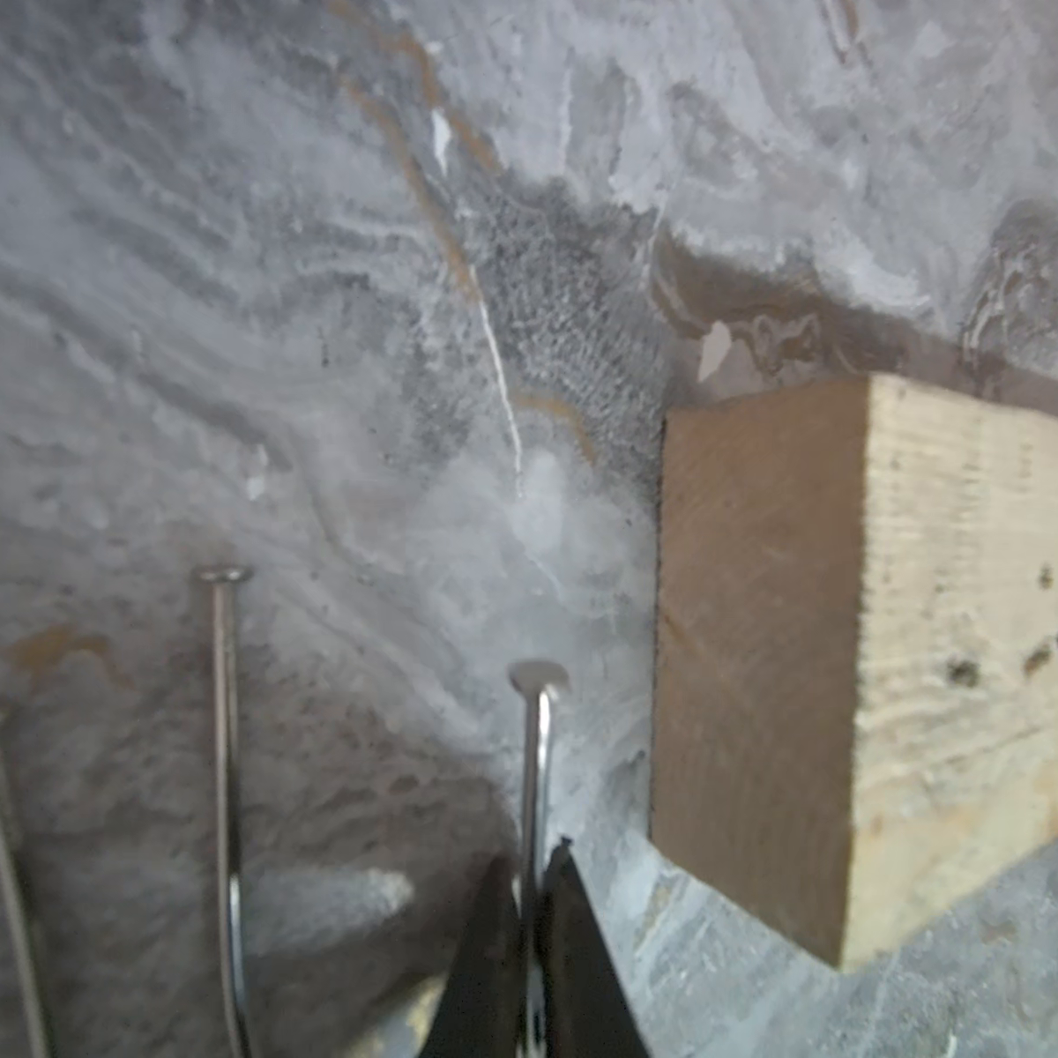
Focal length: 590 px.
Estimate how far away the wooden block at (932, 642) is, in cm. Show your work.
Physical size ≈ 7.5 cm
Opposite edges: (917, 929), (947, 392)
Apparent size = √((947 - 917)² + (929 - 392)²) = 538 px
Distance = focal length · physical size / apparent size = 590 · 7.5 / 538 = 8.2 cm
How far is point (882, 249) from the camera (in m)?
0.145
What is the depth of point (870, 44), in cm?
13.8
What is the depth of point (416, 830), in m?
0.088
